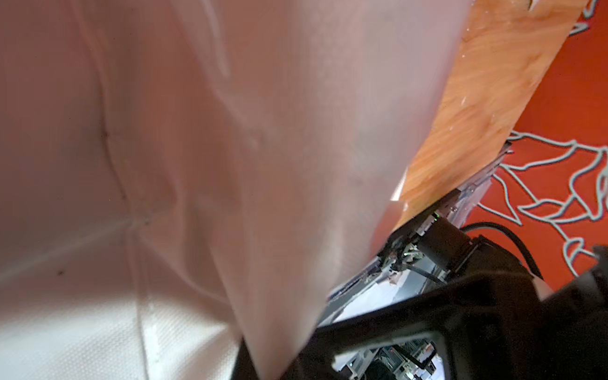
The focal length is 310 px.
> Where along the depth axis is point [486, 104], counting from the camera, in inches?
Around 16.9 in.
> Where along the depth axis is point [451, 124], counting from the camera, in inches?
Around 15.0 in.
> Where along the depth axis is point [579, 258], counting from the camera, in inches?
Around 27.7 in.
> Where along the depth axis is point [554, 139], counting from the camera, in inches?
Around 25.9 in.
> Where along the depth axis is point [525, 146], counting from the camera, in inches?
Around 27.5 in.
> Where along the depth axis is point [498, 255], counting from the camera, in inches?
Around 18.2 in.
